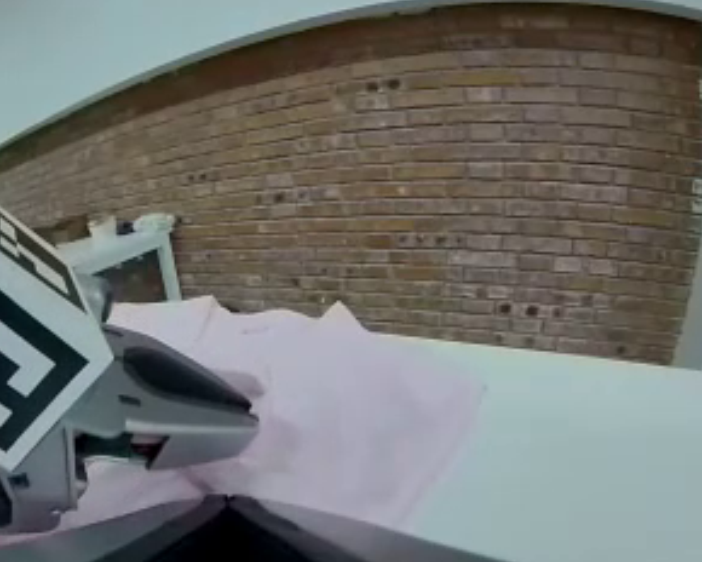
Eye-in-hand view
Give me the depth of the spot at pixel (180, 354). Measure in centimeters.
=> Estimated at 21.3 centimeters.
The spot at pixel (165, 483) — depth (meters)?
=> 0.195 meters from the camera.
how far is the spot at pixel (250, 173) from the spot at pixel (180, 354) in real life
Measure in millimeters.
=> About 1307 millimeters, straight-line.
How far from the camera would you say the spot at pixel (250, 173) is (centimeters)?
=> The depth is 139.8 centimeters.
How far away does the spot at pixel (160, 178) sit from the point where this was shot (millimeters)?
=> About 1480 millimeters.
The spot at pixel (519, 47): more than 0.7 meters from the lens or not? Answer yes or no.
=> Yes.
